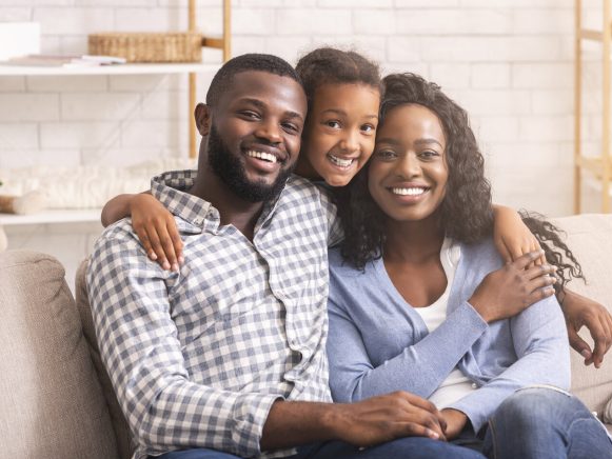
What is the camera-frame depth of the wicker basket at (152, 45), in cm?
590.2
